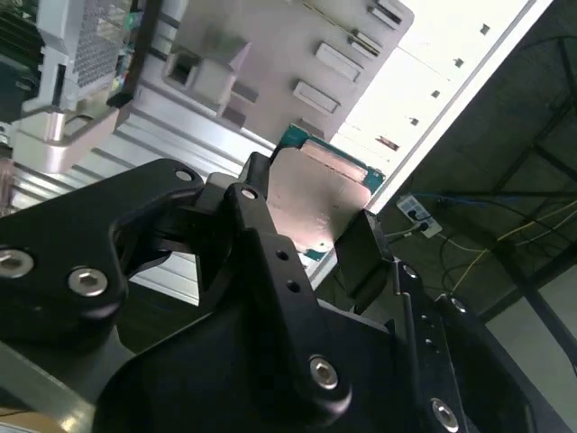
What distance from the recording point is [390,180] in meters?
0.49

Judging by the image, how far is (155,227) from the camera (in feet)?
0.33

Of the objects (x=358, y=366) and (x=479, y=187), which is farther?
(x=479, y=187)

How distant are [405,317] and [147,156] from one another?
462mm

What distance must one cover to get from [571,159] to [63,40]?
160.9cm

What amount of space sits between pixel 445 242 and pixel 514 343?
0.61 m

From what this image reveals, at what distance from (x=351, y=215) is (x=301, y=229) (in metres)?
0.02

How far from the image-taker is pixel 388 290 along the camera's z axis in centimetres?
11.5

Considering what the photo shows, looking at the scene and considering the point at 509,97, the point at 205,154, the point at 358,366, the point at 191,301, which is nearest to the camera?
the point at 358,366

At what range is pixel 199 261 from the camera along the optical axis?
0.11 meters

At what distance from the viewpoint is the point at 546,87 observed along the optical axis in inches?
46.62

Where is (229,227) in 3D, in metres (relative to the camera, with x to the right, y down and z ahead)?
(-0.017, 0.004, 0.104)

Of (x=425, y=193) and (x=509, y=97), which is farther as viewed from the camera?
(x=425, y=193)

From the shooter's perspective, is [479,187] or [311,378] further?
[479,187]

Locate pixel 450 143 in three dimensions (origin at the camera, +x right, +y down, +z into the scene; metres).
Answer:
(0.595, -0.255, 1.296)

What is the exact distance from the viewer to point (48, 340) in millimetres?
57

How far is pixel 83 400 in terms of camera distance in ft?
0.18

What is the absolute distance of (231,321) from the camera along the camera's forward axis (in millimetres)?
75

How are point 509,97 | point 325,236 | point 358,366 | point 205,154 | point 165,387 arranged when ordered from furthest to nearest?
1. point 509,97
2. point 205,154
3. point 325,236
4. point 358,366
5. point 165,387

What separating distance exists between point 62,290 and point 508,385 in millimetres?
103

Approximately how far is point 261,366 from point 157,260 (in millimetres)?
51

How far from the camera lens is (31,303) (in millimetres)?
55

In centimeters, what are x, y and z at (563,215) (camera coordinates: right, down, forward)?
(113.7, 0.5, 145.5)
